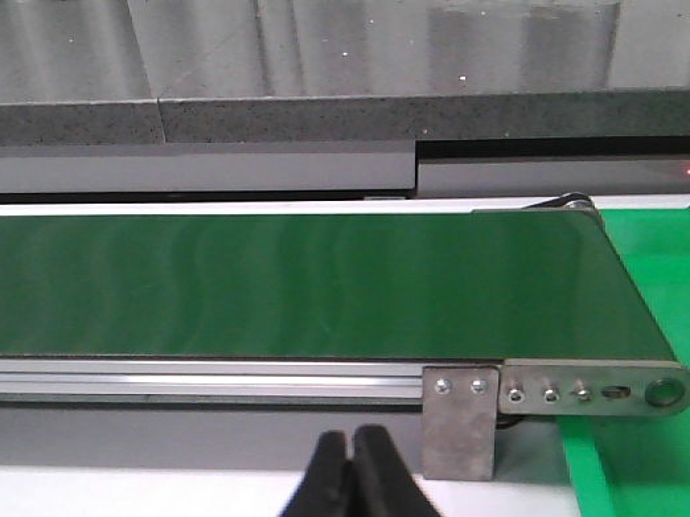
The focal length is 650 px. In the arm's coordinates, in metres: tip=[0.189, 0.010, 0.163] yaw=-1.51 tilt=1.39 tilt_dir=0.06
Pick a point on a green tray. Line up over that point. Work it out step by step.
Green tray: at (676, 492)
Spot straight below the gripper: below the image
Gap right in the image ~ 0.143 m
Gap up in the image ~ 0.129 m
Image right, in the arm's axes = (cos(yaw), sin(yaw)) = (cos(-1.51), sin(-1.51)) = (0.061, -0.998)
Image up, in the arm's axes = (-sin(yaw), cos(yaw)) = (0.998, 0.061)
Move = gap right * image right + gap up * image up = 0.143 * (0.061, -0.998) + 0.129 * (0.998, 0.061) = (0.137, -0.135) m
Target = tip + move = (0.189, 0.010) + (0.137, -0.135) = (0.326, -0.125) m
Distance to move = sqrt(0.137**2 + (-0.135)**2) = 0.192 m
Lined up already (within 0.02 m)? 0.192 >= 0.02, so no
